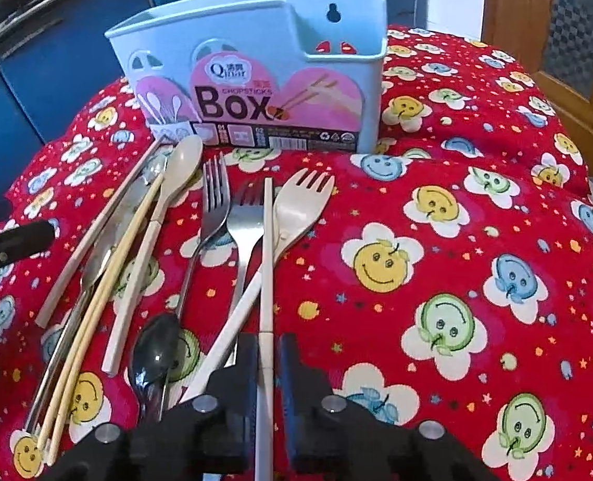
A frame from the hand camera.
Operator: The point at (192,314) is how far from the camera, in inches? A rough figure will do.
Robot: 6 inches
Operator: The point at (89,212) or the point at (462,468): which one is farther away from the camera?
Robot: the point at (89,212)
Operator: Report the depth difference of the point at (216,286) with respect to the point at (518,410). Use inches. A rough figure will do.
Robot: 2 inches
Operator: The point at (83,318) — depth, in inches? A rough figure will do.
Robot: 6 inches
